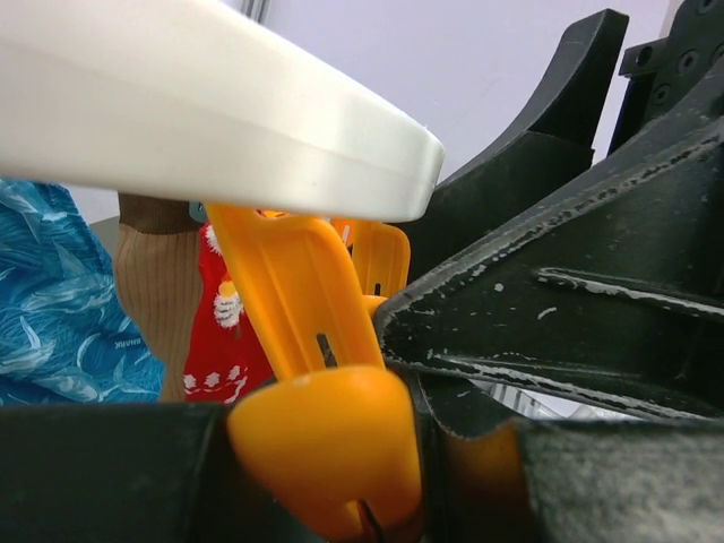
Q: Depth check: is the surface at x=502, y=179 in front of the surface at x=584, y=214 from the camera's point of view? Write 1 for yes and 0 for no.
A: 0
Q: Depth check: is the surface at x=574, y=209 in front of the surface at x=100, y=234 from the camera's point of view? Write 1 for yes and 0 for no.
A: 1
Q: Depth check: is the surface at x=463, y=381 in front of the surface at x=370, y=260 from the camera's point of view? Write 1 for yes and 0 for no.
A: 1
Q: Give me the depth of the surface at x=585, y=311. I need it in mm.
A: 88 millimetres
